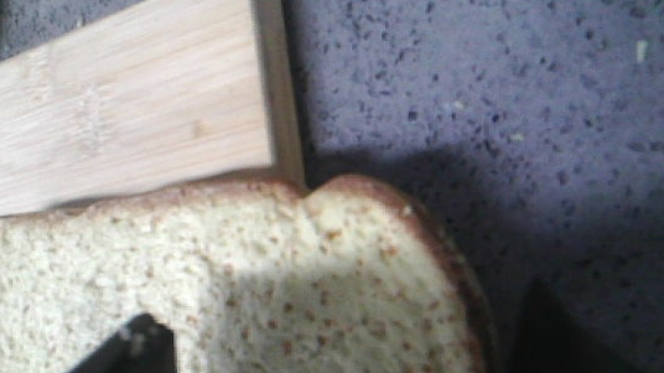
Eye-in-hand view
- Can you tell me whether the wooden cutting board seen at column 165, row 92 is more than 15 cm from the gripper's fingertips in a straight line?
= no
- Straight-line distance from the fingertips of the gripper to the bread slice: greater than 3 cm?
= no
